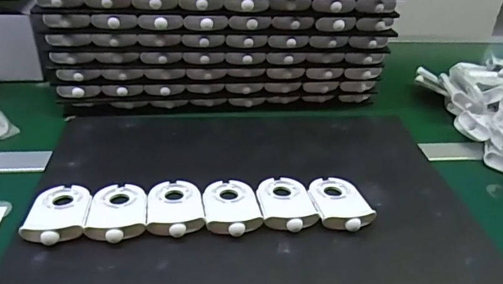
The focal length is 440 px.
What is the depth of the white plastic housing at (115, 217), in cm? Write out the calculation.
Opposite edges: (87, 217), (146, 217)
Physical size ≈ 6.1 cm
Size in the image = 146 - 87 = 59 px
Distance = focal length × physical size / size in the image = 440 × 6.1 / 59 = 45.5 cm
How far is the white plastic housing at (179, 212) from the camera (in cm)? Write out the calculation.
Opposite edges: (147, 208), (203, 208)
Physical size ≈ 6.0 cm
Size in the image = 203 - 147 = 56 px
Distance = focal length × physical size / size in the image = 440 × 6.0 / 56 = 47.1 cm
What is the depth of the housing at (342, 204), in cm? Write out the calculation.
Opposite edges: (309, 185), (376, 215)
Physical size ≈ 8.1 cm
Size in the image = √((376 - 309)² + (215 - 185)²) = 73 px
Distance = focal length × physical size / size in the image = 440 × 8.1 / 73 = 48.8 cm
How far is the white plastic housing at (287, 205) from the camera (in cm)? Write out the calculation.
Opposite edges: (262, 213), (318, 213)
Physical size ≈ 6.3 cm
Size in the image = 318 - 262 = 56 px
Distance = focal length × physical size / size in the image = 440 × 6.3 / 56 = 49.5 cm
